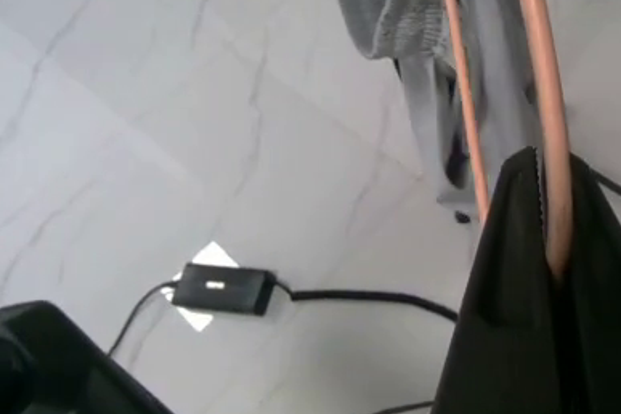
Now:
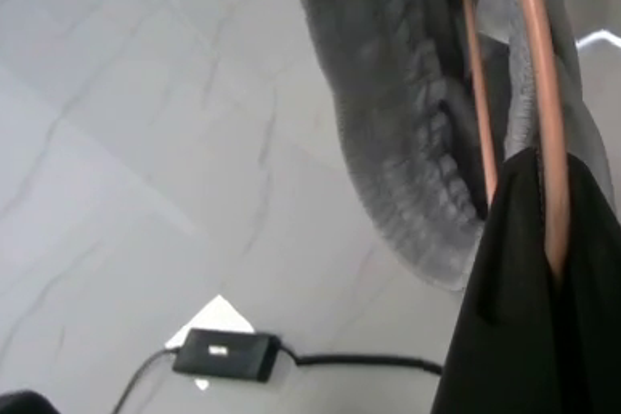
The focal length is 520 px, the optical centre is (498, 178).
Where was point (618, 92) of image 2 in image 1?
[611, 40]
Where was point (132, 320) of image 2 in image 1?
[129, 256]
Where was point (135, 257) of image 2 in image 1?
[129, 196]
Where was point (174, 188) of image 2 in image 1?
[165, 129]
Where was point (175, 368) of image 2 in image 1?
[174, 301]
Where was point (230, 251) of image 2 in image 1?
[223, 191]
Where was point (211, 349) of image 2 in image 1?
[208, 283]
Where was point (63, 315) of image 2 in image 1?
[60, 251]
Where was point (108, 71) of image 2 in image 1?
[91, 9]
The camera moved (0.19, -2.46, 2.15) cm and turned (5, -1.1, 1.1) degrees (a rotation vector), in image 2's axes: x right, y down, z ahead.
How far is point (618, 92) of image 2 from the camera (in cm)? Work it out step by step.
Same point in image 1: (611, 40)
Lens distortion: small
With the camera's turn undone = (611, 40) rotated by (-5, 1.1, -1.1) degrees = (617, 85)
Parallax in y = 85 − 92 = -7 px, too small to triangulate
Estimated depth ≈ 145.6 cm
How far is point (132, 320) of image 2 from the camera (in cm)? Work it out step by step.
Same point in image 1: (129, 256)
Lens distortion: too large to triangulate
Estimated depth ≈ 125.3 cm
